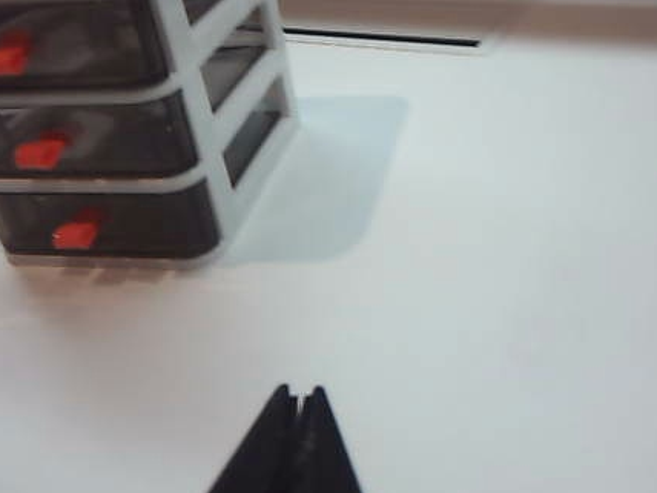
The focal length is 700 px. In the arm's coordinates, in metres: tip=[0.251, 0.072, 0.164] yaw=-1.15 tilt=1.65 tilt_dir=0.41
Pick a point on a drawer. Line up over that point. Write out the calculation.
Drawer: pixel (82, 83)
Going straight down, the gripper lands: below the image
Error right in the image: about -0.126 m
Error up in the image: about 0.221 m
Image right, in the arm's axes = (cos(yaw), sin(yaw)) = (cos(-1.15), sin(-1.15)) = (0.408, -0.913)
Image up, in the arm's axes = (-sin(yaw), cos(yaw)) = (0.913, 0.408)
Move = error right * image right + error up * image up = -0.126 * (0.408, -0.913) + 0.221 * (0.913, 0.408) = (0.150, 0.205) m
New position = tip + move = (0.251, 0.072) + (0.150, 0.205) = (0.401, 0.277) m
Distance to move = sqrt(0.150^2 + 0.205^2) = 0.254 m
Lined up before moving (within 0.02 m)? 0.254 >= 0.02, so no
